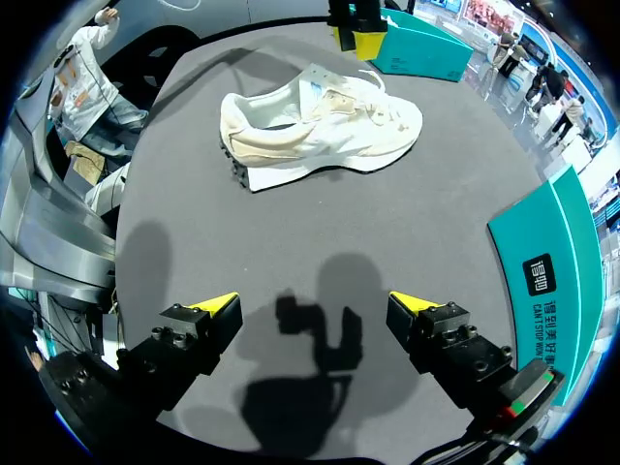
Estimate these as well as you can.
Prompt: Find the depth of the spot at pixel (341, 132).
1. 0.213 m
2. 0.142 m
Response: 1

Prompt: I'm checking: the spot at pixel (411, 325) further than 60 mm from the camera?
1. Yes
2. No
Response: 1

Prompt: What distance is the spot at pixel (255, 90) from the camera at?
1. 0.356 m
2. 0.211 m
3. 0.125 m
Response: 1

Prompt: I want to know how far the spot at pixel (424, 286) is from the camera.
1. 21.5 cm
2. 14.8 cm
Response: 1

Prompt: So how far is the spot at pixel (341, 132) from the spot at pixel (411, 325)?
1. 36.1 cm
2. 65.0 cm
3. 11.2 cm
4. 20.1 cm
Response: 4

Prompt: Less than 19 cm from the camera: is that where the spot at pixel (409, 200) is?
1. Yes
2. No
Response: 2

